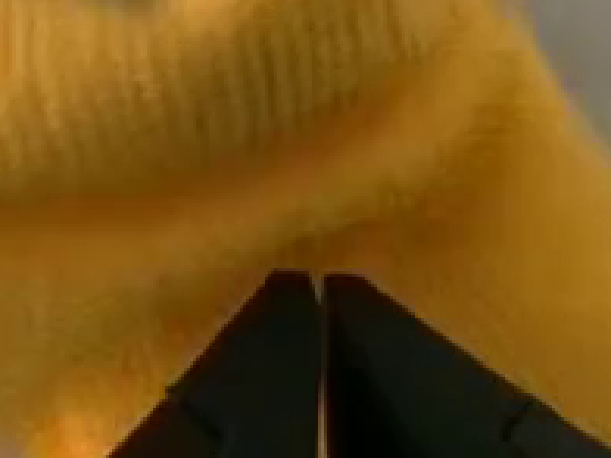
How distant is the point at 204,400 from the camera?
0.076 m

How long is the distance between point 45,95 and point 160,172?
0.043ft

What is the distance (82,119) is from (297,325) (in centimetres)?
2.7

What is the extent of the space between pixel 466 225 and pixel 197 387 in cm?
4.2

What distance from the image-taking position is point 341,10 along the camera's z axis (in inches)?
3.59

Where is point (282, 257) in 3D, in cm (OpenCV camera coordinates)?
(-0.3, 0.3, 10.2)

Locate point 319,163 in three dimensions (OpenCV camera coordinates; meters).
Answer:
(0.001, -0.007, 0.099)

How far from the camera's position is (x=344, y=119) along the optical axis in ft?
0.322

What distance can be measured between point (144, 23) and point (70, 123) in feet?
0.036

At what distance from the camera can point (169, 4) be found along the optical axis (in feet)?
0.288

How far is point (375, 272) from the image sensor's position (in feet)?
0.346

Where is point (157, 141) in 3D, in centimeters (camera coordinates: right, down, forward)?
(-1.4, -0.8, 9.1)

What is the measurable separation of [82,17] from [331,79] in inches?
0.93

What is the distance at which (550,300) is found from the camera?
0.364 feet

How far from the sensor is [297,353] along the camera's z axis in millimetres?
86

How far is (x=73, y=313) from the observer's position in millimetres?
97

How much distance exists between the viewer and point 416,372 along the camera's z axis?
0.082 metres
